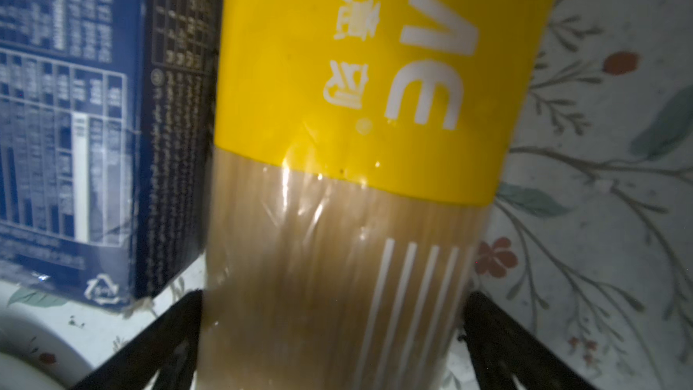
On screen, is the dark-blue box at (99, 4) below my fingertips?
No
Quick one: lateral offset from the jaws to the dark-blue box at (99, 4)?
Left 51 mm
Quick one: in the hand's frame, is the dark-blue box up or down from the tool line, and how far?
Up 90 mm
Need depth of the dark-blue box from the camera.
57 mm
